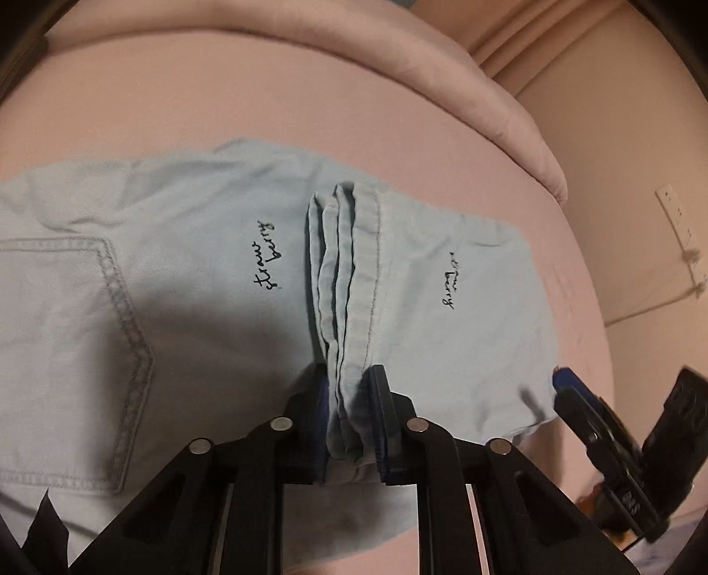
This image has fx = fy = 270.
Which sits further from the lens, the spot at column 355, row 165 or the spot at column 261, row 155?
the spot at column 355, row 165

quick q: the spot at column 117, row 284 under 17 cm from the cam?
yes

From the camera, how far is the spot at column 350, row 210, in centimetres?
approx. 13.8 cm

